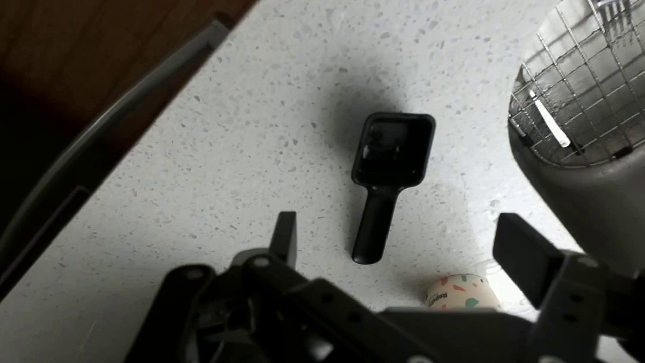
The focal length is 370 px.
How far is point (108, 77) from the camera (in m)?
1.158
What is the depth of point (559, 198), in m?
0.472
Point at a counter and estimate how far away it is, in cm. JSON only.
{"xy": [242, 166], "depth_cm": 24.5}
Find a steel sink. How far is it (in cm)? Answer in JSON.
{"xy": [599, 206], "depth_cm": 48.2}
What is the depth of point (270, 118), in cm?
22.4
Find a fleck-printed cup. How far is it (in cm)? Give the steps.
Position in the image: (461, 292)
Edge pixels: (426, 291), (493, 292)
Size in the image = √((493 - 426)² + (292 - 291)²) = 67 px
Real size ≈ 5.4 cm
Depth = focal length · real size / size in the image = 370 · 5.4 / 67 = 29.8 cm
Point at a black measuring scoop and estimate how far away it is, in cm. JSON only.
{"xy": [383, 188], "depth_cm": 23.3}
